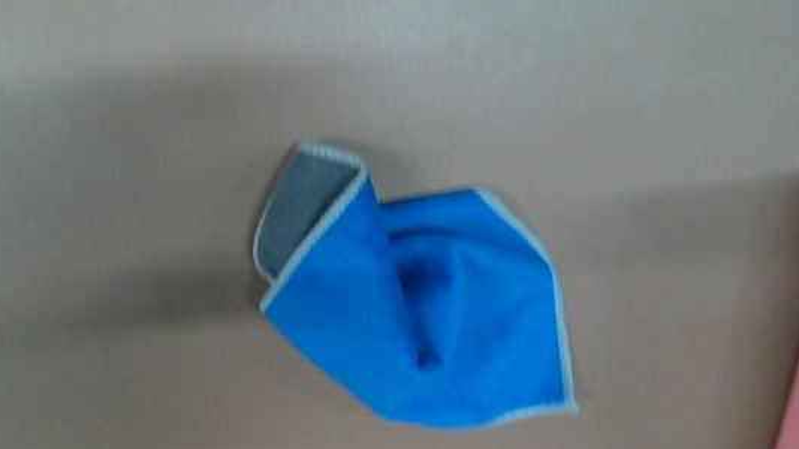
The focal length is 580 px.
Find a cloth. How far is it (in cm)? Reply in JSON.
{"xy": [428, 315], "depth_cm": 31.9}
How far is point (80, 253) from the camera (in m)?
0.351
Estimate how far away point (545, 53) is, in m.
0.306
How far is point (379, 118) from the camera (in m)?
0.321
